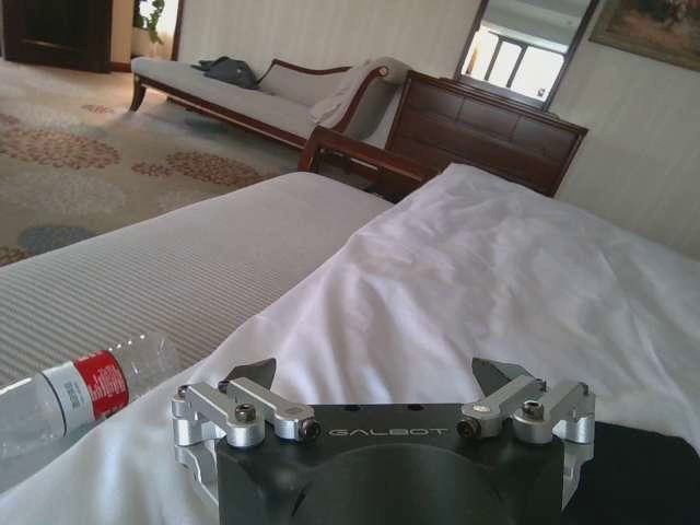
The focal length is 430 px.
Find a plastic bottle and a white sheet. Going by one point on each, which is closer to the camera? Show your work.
Plastic bottle: pixel (69, 396), depth ≈ 37.8 cm
White sheet: pixel (482, 267), depth ≈ 64.9 cm
Depths: 37.8 < 64.9
Closer: plastic bottle
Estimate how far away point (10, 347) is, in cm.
47.8
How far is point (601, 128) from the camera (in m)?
2.94
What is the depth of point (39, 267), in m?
0.62
